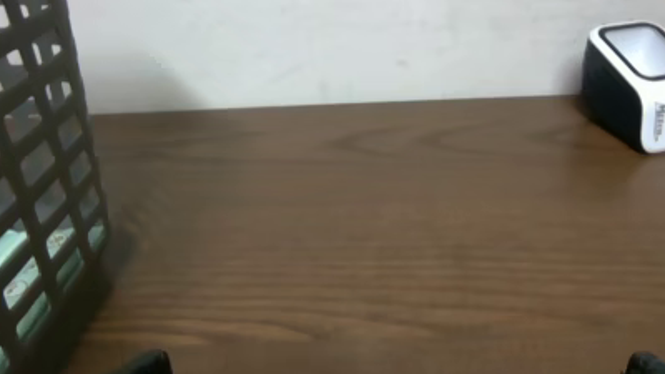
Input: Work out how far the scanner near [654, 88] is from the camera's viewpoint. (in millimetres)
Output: It's about 439 mm away.
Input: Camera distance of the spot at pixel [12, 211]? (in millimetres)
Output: 269 mm, roughly.
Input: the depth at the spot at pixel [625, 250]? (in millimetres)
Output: About 358 mm from the camera.
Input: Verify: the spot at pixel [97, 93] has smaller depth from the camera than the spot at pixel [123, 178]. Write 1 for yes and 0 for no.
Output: 0
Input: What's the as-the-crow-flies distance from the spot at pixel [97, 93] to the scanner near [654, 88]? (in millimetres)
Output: ~574 mm
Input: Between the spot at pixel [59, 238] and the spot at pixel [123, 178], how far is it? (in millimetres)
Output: Close to 198 mm.
